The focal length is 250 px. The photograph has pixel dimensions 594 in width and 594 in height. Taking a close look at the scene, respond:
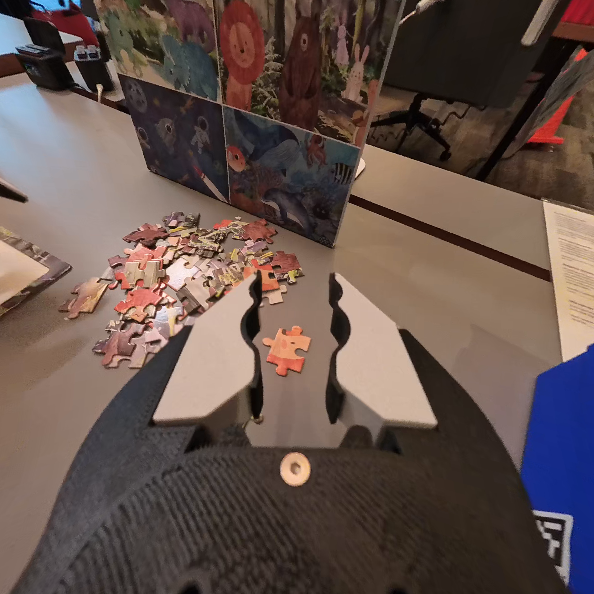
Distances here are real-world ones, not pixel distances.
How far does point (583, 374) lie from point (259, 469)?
0.798 feet

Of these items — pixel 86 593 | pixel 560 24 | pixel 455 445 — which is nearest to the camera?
pixel 86 593

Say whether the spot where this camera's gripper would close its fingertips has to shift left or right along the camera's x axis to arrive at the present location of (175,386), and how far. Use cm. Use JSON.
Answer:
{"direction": "left", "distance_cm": 3.4}

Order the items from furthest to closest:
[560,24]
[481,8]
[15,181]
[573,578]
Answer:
[560,24] > [15,181] > [481,8] > [573,578]

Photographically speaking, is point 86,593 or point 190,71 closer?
point 86,593

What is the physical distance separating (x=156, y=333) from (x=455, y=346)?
0.277m

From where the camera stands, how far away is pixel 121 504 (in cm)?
4.5

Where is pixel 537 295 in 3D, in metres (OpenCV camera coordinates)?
(0.265, -0.002, 0.275)

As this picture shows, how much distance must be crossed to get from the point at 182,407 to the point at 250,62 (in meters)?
0.277

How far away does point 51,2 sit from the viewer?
2.605 m

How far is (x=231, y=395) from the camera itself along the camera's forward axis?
2.67 inches

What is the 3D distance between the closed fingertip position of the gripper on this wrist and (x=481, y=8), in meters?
0.225

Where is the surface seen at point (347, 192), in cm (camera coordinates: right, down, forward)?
(5.0, -10.3, 24.6)

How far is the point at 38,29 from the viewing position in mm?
479

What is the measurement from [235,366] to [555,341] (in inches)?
12.62

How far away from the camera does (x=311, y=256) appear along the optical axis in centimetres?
29.1

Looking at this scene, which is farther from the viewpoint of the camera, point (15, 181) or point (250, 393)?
point (15, 181)

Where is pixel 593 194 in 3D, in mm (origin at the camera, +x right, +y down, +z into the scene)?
(1984, -688, 1666)

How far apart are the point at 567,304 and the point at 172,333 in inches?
15.96

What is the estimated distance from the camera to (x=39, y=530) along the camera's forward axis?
151 millimetres

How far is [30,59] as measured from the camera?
47.2 cm

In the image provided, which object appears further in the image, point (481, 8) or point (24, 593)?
point (481, 8)

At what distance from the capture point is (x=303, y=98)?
0.701 ft

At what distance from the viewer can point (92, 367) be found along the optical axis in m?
0.207

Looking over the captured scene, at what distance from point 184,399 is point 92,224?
339 millimetres

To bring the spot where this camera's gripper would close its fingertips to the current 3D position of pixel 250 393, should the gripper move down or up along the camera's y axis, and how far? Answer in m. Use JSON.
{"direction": "down", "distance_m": 0.042}

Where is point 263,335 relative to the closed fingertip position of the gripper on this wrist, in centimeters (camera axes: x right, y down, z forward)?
(-3.1, 5.0, 7.9)
